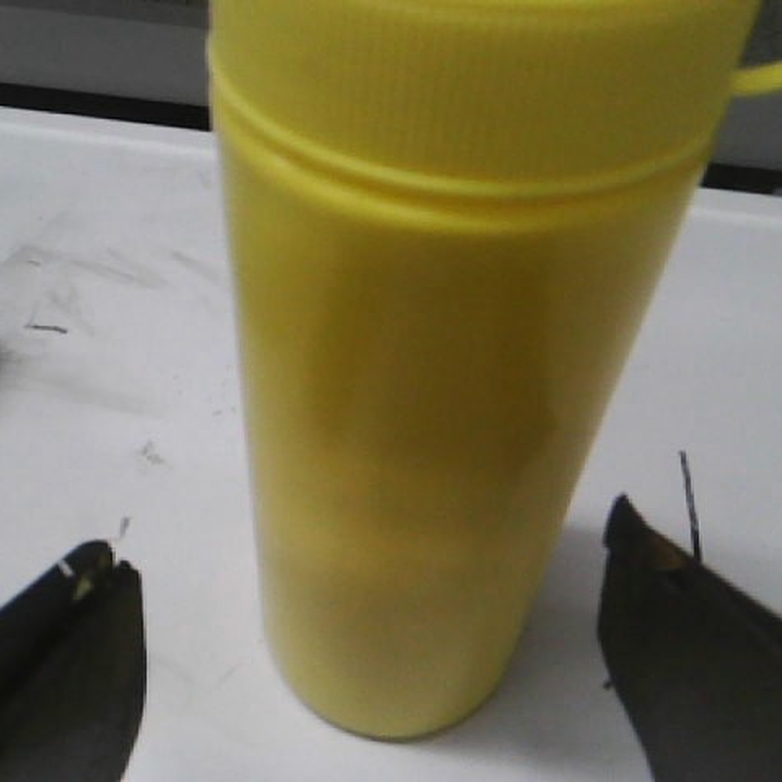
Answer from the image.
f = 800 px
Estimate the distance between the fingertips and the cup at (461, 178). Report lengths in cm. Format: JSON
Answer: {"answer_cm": 6.2}
